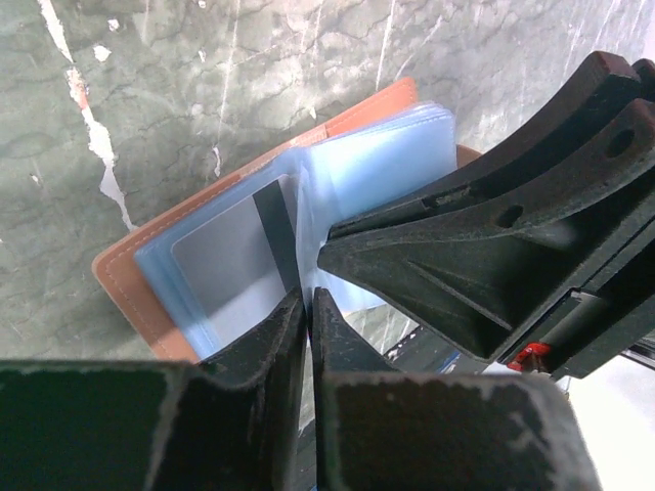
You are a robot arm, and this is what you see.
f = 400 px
Is point x=295, y=202 at less than 9cm from the camera? Reply YES or NO. NO
depth of point x=57, y=141
Tell me briefly. The depth of point x=57, y=141 is 11.2cm.
What's the as-the-crow-flies distance from point x=295, y=202 to point x=425, y=237? Tell me briefly. distance from point x=295, y=202 to point x=425, y=237 is roughly 5.3cm
Tell me the distance between point x=531, y=130 and point x=184, y=170. Tell me briefly. Taking depth into account, point x=531, y=130 and point x=184, y=170 are 12.1cm apart.
Please tell me the depth of point x=362, y=261 as seen from the camera. Answer in a sentence. From the look of it, point x=362, y=261 is 16.0cm from the camera.
Give me the depth of point x=425, y=237. Answer in a sentence. Relative to the camera, point x=425, y=237 sits at a depth of 13.9cm.
What's the z-distance of point x=184, y=170 from the camera? Tell me briefly. From the viewpoint of this photo, point x=184, y=170 is 13.9cm away.
